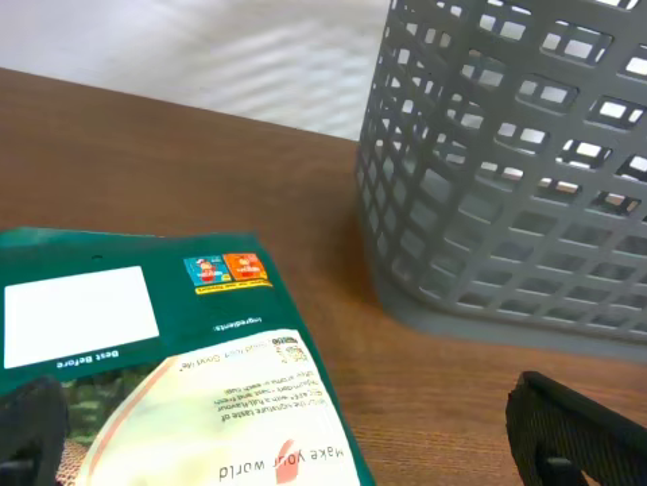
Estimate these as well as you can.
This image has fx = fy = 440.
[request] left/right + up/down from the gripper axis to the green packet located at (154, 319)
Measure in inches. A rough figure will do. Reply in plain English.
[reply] To line the gripper up with the green packet located at (154, 319) in its own frame, it should move 3 inches to the left and 2 inches down.
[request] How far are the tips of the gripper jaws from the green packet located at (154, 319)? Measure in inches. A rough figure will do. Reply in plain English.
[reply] The straight-line distance between the gripper tips and the green packet located at (154, 319) is 5 inches.
